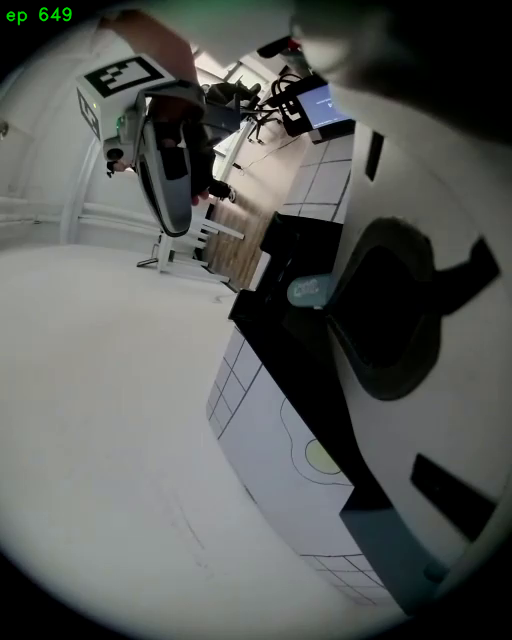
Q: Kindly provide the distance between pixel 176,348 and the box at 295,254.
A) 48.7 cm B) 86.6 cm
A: A)
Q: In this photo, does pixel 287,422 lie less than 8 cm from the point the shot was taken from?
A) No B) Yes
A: A)
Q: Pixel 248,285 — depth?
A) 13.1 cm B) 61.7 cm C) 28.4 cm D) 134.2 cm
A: D)
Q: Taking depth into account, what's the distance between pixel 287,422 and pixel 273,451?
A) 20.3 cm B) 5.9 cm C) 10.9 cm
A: B)
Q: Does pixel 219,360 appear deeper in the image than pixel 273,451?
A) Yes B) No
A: A)
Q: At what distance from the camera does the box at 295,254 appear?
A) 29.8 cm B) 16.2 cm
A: B)
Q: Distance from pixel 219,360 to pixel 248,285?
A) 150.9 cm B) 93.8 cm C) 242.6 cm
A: B)
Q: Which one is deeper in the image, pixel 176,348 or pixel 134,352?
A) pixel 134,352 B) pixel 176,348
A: B)
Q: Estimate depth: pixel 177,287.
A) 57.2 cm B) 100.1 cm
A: B)
